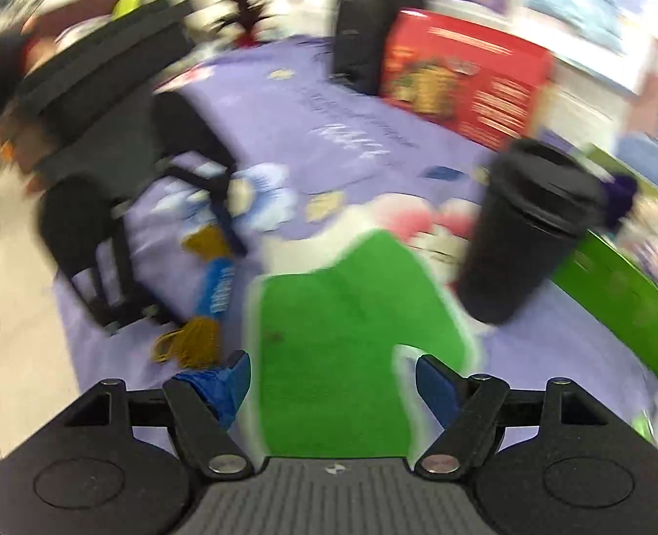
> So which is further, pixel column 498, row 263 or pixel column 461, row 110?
pixel column 461, row 110
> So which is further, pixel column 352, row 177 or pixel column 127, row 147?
pixel column 352, row 177
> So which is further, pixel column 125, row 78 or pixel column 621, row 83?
pixel column 621, row 83
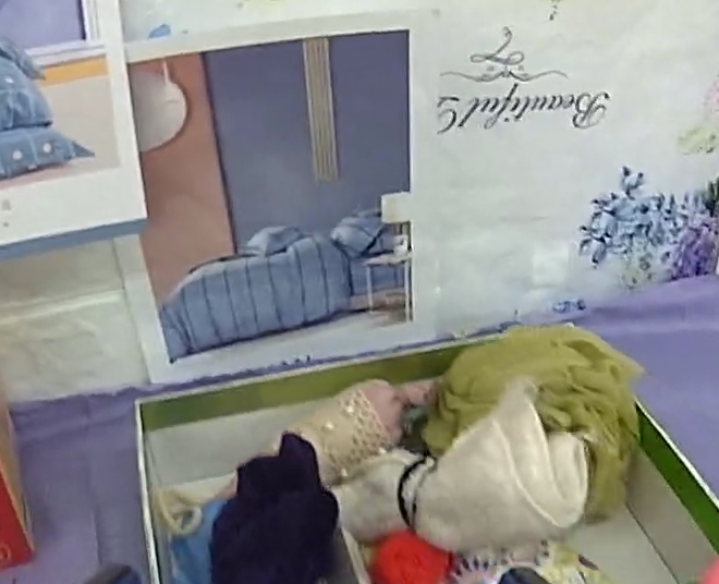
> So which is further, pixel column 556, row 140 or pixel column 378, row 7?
pixel column 556, row 140
